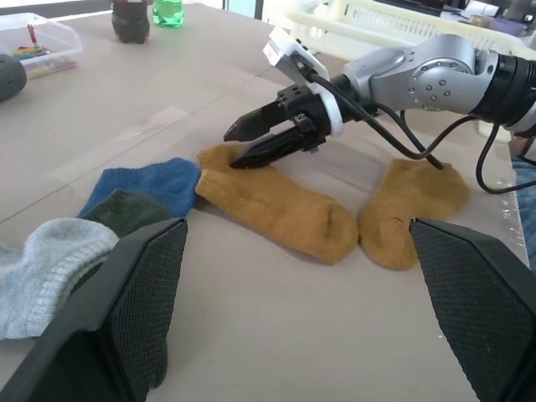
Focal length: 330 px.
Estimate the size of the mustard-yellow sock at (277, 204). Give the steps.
True span ≈ 16.4 cm
Edge pixels: (199, 160), (353, 248)
Span in the image = √((353 − 199)² + (248 − 160)²) = 177 px
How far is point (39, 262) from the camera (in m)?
0.189
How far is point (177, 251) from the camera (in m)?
0.093
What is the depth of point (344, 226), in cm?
26.9
